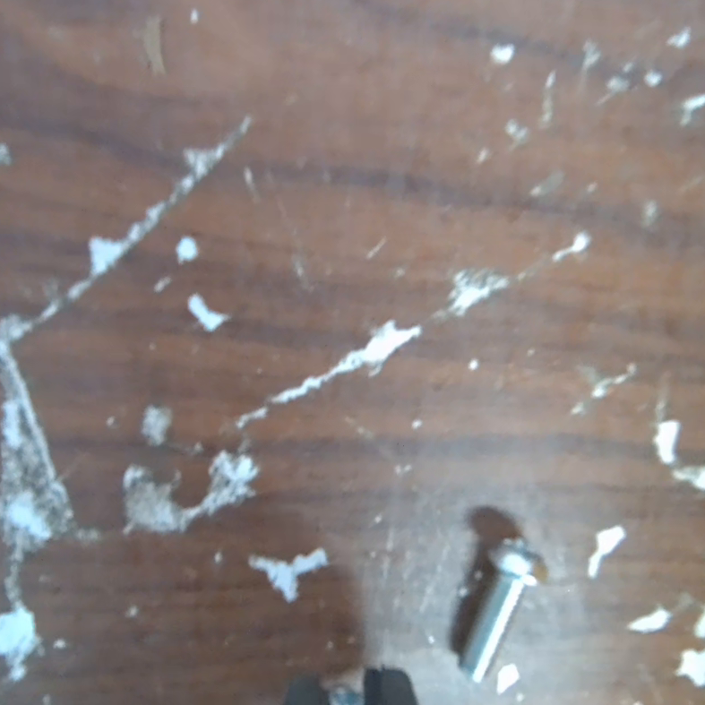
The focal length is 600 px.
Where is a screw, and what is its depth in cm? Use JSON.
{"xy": [519, 569], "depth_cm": 9.9}
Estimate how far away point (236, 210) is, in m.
0.09
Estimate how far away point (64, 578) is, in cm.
9.5
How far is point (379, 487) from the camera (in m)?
0.10
